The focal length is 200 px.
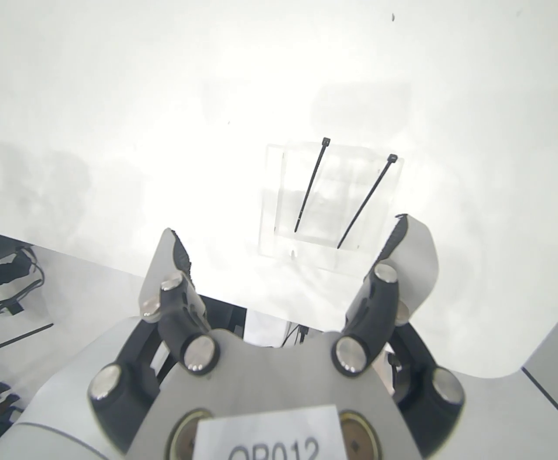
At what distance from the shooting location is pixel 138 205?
0.246 m

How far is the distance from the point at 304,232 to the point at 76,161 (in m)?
0.300

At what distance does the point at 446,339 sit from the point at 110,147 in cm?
42.3

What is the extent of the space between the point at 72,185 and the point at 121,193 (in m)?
0.080

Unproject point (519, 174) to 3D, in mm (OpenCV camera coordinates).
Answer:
(173, -32, 147)

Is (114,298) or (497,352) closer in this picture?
(497,352)

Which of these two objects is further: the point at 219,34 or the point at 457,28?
the point at 219,34

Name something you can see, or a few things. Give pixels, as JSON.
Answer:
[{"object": "clear holder", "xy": [280, 196]}]

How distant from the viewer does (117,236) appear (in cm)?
27.2

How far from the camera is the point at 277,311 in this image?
9.37 inches

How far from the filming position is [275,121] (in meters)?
0.177

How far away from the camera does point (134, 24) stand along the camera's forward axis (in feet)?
0.578

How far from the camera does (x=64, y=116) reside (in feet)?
0.740

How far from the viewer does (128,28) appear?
0.585 ft

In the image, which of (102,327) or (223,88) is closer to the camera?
(223,88)

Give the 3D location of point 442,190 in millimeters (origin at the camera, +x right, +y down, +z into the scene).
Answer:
(126, -21, 162)

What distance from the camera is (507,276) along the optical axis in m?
0.169

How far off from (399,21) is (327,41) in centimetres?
5.0
